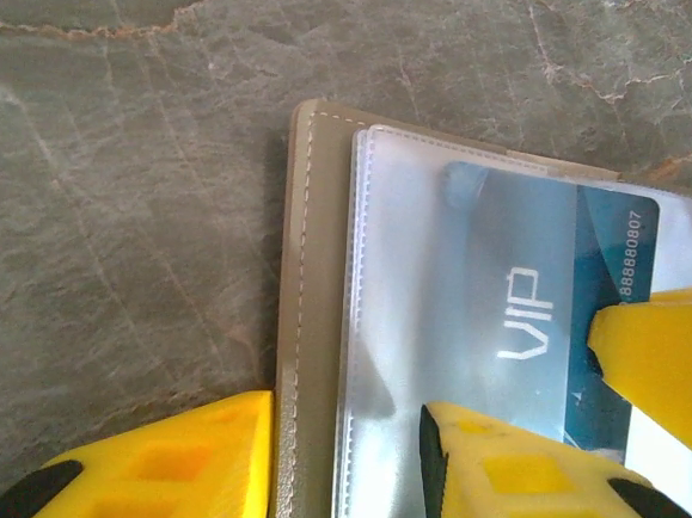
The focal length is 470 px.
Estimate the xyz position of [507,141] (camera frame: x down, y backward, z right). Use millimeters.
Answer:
(-32, -127, 44)

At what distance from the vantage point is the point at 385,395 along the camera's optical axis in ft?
0.31

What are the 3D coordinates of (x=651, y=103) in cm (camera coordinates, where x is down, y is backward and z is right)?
(-5.2, -15.5, 10.2)

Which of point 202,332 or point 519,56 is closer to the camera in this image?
point 202,332

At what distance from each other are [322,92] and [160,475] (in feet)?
0.27

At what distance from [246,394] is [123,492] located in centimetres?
3.3

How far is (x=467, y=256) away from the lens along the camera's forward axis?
0.10 meters

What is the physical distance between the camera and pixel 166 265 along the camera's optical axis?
0.293 ft

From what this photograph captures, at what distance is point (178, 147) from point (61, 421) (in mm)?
54

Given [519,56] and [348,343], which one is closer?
[348,343]

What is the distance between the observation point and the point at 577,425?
10.9cm

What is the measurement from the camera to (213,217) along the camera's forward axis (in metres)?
0.09

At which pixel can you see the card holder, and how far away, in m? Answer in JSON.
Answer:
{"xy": [305, 266], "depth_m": 0.095}

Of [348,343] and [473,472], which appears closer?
[473,472]

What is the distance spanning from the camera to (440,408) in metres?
0.09

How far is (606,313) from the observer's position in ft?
0.35

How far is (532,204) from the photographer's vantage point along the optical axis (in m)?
0.11

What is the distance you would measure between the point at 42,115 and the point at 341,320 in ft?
0.22
